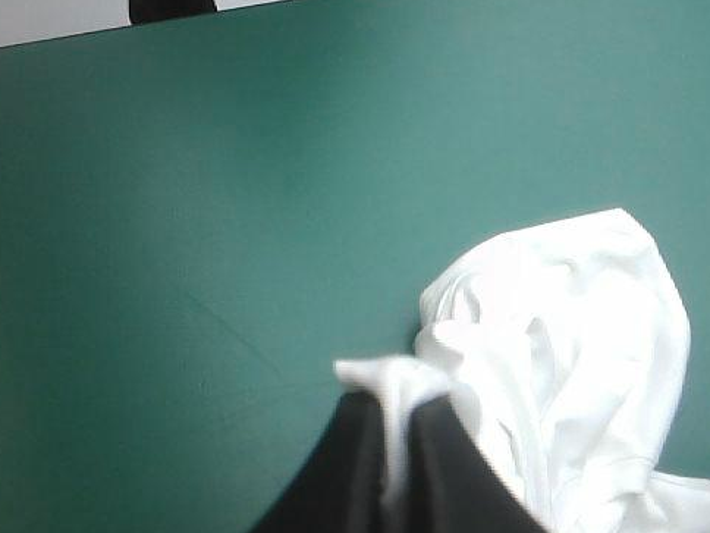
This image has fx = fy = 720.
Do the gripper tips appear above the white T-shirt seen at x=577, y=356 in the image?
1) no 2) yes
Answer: 1)
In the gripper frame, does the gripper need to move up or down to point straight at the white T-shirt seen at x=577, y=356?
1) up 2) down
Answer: 2)
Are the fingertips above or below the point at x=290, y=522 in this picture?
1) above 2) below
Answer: 1)
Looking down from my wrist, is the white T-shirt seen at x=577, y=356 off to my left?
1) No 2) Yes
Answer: 1)
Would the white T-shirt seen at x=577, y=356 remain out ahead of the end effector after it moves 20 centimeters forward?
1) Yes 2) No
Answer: 1)
